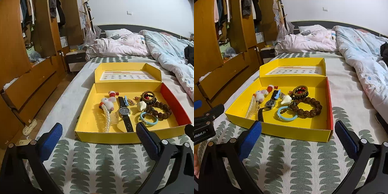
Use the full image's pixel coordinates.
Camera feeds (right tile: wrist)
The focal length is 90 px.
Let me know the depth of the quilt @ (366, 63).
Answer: Its depth is about 35.3 centimetres.
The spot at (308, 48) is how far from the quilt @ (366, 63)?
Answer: Around 59.8 centimetres.
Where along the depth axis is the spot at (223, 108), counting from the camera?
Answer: Depth: 14.0 centimetres.
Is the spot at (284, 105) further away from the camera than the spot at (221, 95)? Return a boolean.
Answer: False
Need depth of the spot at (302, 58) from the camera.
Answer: Somewhere near 58.4 centimetres.
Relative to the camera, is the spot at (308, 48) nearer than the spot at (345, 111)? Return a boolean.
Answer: False
